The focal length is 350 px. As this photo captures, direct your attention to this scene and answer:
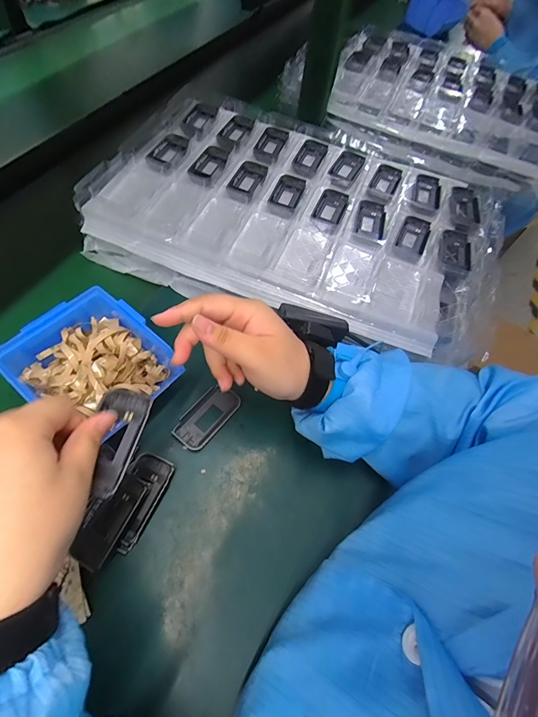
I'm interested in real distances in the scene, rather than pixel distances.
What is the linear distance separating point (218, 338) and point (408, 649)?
0.229 metres

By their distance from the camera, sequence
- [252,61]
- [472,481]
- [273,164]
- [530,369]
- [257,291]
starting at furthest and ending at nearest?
[252,61], [530,369], [273,164], [257,291], [472,481]

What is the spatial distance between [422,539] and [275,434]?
6.71 inches

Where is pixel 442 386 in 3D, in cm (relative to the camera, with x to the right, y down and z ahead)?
(17.3, 2.8, 34.9)

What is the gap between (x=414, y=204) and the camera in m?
0.470

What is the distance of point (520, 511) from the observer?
8.90 inches

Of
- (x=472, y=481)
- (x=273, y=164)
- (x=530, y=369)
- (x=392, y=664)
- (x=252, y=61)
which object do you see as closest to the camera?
(x=392, y=664)

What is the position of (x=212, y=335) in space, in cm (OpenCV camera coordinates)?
(-4.3, -1.8, 26.8)

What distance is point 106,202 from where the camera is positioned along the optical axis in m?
0.418

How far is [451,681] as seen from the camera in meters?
0.177

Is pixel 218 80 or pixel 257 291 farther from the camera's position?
pixel 218 80

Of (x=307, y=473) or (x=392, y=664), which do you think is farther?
(x=307, y=473)

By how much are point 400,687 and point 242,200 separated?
0.478 metres

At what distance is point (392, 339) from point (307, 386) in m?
0.149

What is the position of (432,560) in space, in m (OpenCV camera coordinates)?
(0.110, 0.137, 0.237)

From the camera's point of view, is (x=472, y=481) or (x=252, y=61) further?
(x=252, y=61)

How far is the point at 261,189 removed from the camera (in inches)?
18.19

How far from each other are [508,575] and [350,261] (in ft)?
1.108

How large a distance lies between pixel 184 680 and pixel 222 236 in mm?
425

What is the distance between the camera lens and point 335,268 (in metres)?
0.423

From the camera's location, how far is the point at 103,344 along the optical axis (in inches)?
14.19

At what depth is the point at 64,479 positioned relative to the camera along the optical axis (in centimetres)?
19.8

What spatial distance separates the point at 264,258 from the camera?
41.8 centimetres
